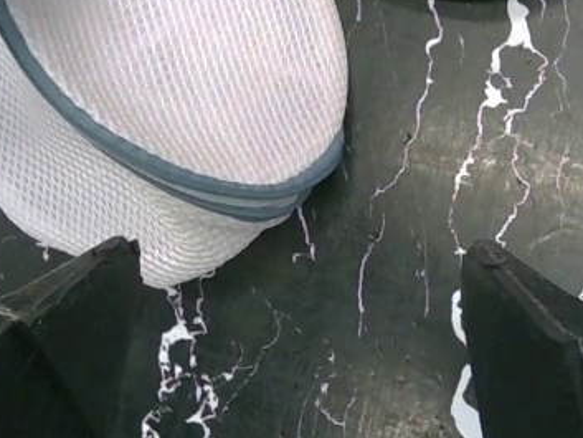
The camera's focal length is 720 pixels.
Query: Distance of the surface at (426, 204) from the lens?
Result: 31.0 cm
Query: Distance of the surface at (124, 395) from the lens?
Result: 34.2 cm
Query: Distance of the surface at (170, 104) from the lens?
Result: 25.0 cm
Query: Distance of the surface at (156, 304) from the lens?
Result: 34.2 cm
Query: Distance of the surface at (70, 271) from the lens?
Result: 12.5 cm
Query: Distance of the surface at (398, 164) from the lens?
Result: 31.4 cm
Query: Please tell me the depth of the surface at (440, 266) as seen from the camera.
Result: 30.7 cm
